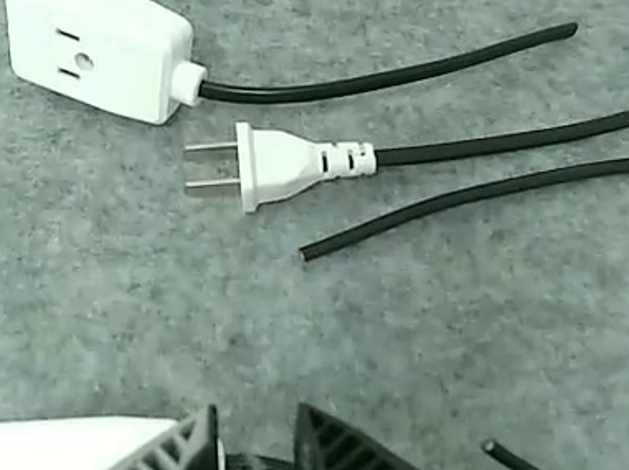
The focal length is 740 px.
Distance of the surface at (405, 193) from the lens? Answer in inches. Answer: Depth: 8.6 in.
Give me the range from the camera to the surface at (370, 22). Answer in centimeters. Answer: 25.5 cm, roughly.
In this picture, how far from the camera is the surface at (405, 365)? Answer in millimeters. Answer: Maybe 190 mm.
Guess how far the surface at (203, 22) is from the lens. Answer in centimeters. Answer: The surface at (203, 22) sits about 25.1 cm away.
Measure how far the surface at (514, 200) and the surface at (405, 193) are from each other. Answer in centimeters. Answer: The distance is about 3.2 cm.
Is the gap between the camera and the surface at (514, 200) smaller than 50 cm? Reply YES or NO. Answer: YES
